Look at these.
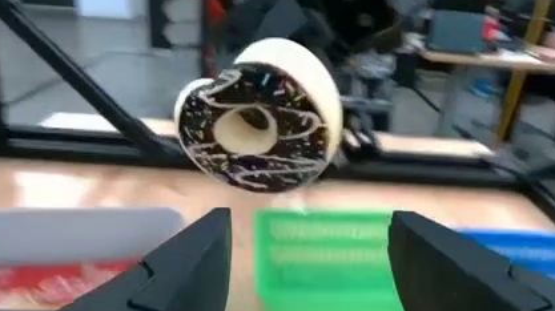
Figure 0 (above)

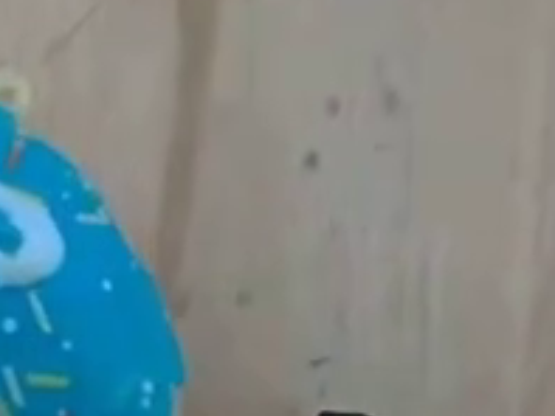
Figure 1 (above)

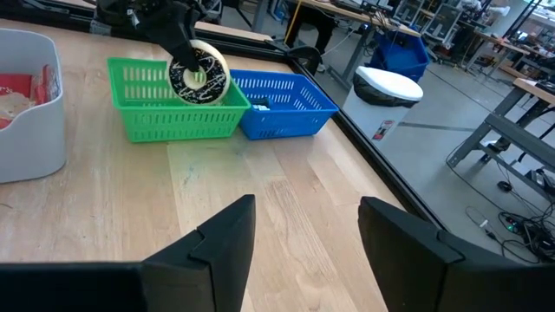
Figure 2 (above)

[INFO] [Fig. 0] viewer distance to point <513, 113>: 2.54 m.
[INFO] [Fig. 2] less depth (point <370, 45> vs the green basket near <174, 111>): The green basket near <174, 111>.
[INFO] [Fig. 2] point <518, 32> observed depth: 4.32 m.
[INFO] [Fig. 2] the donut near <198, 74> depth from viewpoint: 0.36 m.
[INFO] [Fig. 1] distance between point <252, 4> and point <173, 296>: 0.04 m.
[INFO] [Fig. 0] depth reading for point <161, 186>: 0.54 m.
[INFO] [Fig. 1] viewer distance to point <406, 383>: 0.12 m.
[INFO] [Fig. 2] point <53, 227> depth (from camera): 0.23 m.
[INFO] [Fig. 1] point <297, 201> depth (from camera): 0.12 m.
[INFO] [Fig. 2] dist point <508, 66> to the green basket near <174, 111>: 6.00 m.
